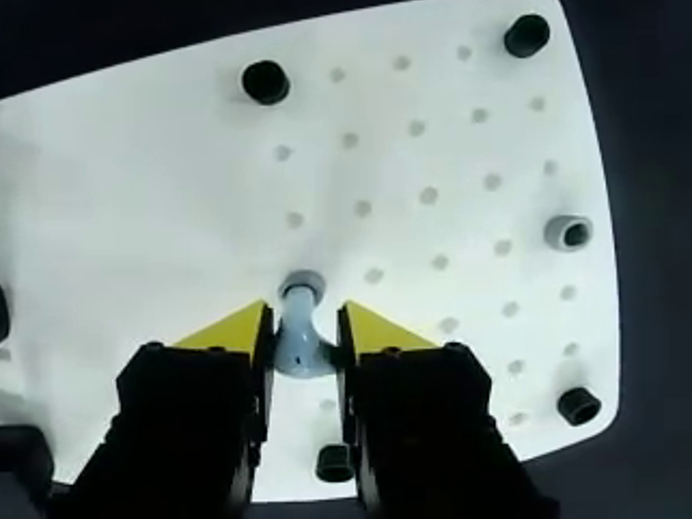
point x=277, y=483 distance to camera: 14.7 centimeters.
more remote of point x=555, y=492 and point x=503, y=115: Point x=555, y=492.
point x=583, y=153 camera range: 13.0 centimeters.
